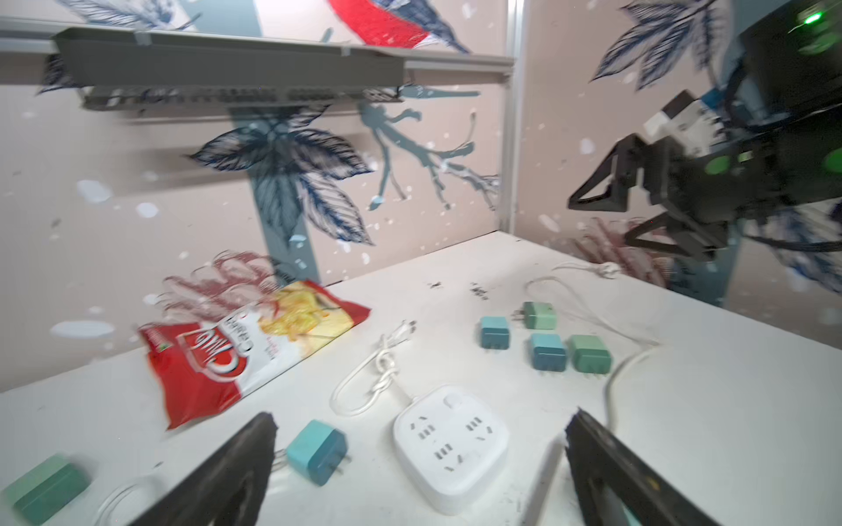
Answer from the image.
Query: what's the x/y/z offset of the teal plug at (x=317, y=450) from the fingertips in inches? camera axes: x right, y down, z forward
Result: (-3.9, 5.0, 7.6)
